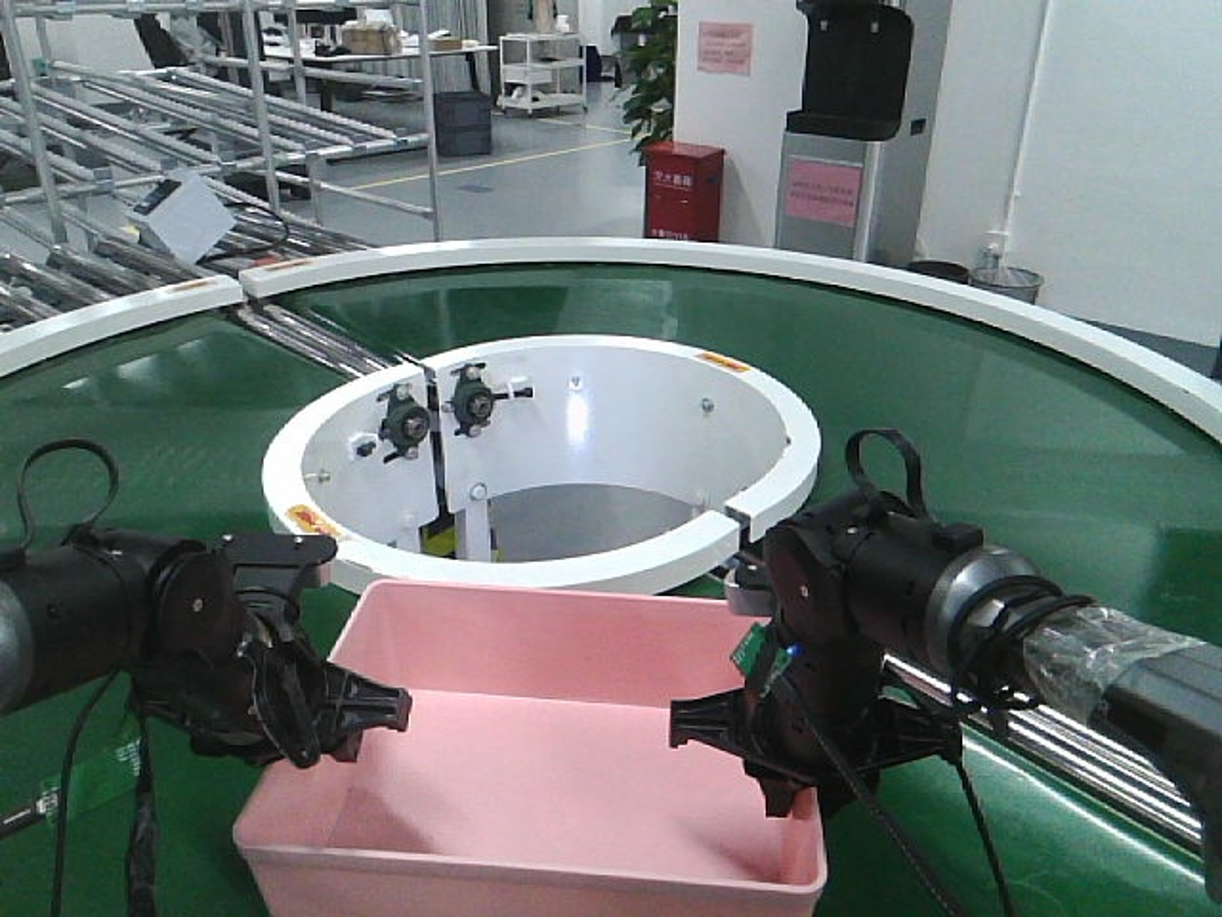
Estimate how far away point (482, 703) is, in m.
0.742
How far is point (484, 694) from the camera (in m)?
0.744
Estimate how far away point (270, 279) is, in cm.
164.8
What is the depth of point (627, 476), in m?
1.427
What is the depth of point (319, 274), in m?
1.688
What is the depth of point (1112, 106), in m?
3.117
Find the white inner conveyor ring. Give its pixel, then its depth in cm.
(514, 465), 140.2 cm
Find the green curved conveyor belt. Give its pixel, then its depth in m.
(1053, 453), 1.137 m
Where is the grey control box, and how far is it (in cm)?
(186, 207), 195.1 cm
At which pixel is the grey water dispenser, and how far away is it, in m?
(856, 167), 3.237 m
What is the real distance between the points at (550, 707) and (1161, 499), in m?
0.744
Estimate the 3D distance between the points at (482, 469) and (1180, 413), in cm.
93.5
